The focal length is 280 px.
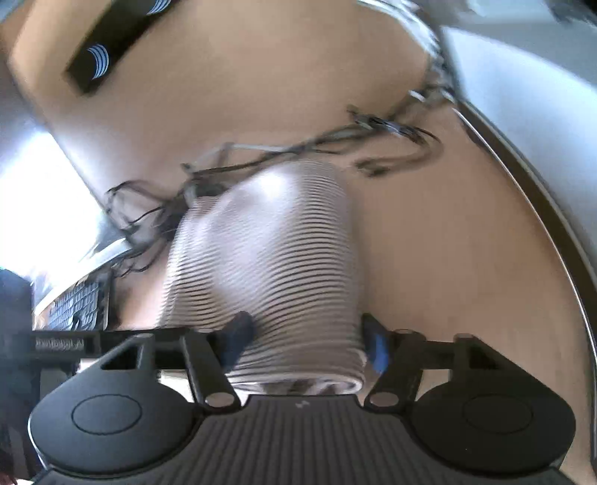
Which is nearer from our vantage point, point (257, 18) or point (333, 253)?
point (333, 253)

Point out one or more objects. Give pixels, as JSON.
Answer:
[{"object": "dark bar", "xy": [60, 345]}]

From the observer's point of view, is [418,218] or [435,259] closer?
[435,259]

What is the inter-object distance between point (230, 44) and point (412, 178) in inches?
10.92

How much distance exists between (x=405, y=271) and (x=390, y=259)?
0.056ft

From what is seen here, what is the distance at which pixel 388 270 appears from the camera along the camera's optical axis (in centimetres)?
20.0

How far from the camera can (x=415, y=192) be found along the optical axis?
23.6cm

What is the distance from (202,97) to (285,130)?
13.1 cm

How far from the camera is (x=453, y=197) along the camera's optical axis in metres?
0.210

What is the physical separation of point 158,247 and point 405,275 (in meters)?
0.413

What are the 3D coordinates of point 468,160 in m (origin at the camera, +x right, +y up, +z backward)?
(0.159, 0.089, -0.223)

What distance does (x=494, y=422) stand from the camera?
0.042 meters

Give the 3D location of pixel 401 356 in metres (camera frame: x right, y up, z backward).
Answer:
(0.029, -0.030, -0.074)

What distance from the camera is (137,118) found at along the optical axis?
0.351 metres

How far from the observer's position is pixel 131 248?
0.882 ft

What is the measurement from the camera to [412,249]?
20.1cm

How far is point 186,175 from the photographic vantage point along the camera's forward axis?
433 mm

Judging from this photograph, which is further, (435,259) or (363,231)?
(363,231)
